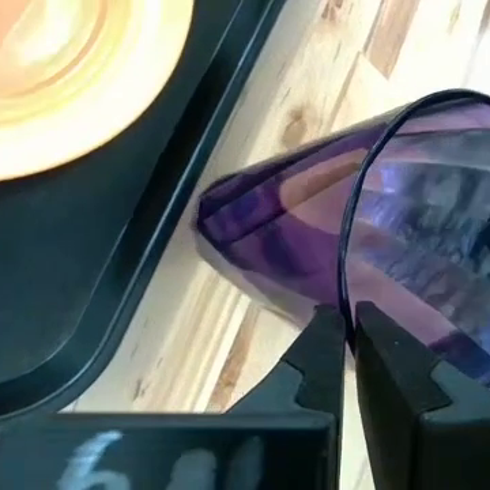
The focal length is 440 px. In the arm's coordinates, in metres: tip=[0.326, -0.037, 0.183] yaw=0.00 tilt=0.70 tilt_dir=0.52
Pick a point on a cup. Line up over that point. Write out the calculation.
Cup: pixel (418, 245)
Spot straight below the gripper: (146, 275)
Offset right in the picture ≈ 0.052 m
Offset up in the picture ≈ 0.019 m
Picture right, in the arm's axes = (cos(yaw), sin(yaw)) = (cos(0.00), sin(0.00)) = (1.000, 0.000)
Picture up, in the arm's axes = (-sin(yaw), cos(yaw)) = (0.000, 1.000)
Move = offset right × picture right + offset up × picture up = 0.052 × (1.000, 0.000) + 0.019 × (0.000, 1.000) = (0.052, 0.019) m
Target = tip + move = (0.326, -0.037) + (0.052, 0.019) = (0.378, -0.018) m
Distance to move = √(0.052² + 0.019²) = 0.055 m
Lined up before moving (within 0.02 m)? 0.055 ≥ 0.02, so no
